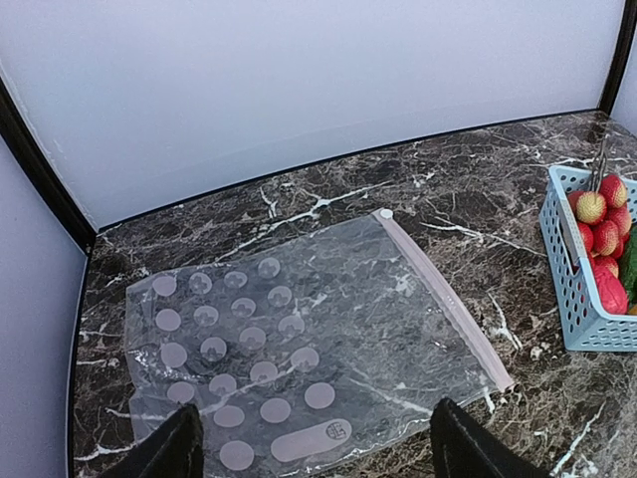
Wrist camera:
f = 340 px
**Question:** In this picture, how far from the camera is the zip-top bag at (299,348)? A rough figure will do.
**Answer:** 32 centimetres.

**Question:** i need the depth for the spot at pixel (575,356)
A rough figure will do.
**Answer:** 26 centimetres.

**Question:** Need depth of the light-blue lattice basket at (577,299) from the camera. A rough figure will do.
**Answer:** 25 centimetres.

**Question:** Estimate how far from the lens the spot at pixel (558,454) is. A rough figure will do.
**Answer:** 21 centimetres.

**Question:** Pick the farther one: the spot at pixel (176,74) or the spot at pixel (579,310).
**Answer:** The spot at pixel (176,74).

**Question:** What's the as-the-crow-flies distance from the zip-top bag at (299,348) to the light-blue lattice basket at (577,299)? A rough figure will do.
**Answer:** 28 centimetres.

**Question:** The spot at pixel (383,453) nearer to the lens than the spot at pixel (447,438)? Reply YES or NO.
**Answer:** NO.

